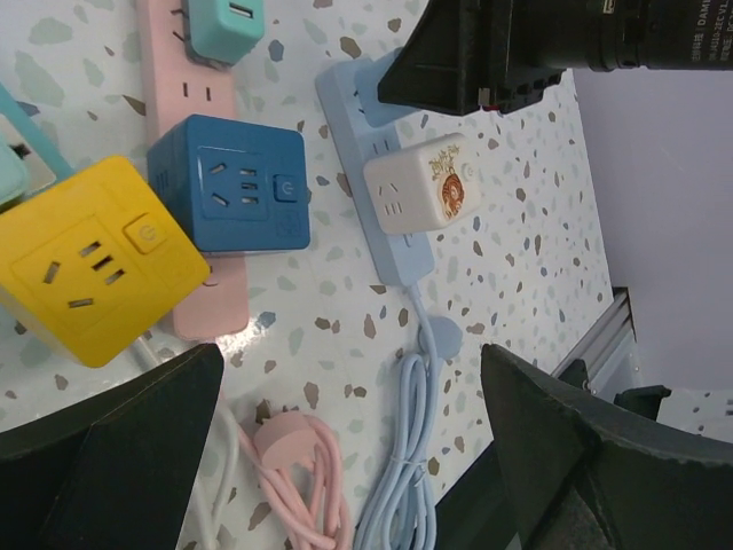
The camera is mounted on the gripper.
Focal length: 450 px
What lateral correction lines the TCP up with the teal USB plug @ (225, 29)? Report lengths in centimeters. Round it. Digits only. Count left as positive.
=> 6
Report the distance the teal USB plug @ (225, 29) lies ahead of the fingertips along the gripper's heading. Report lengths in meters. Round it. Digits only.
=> 0.15
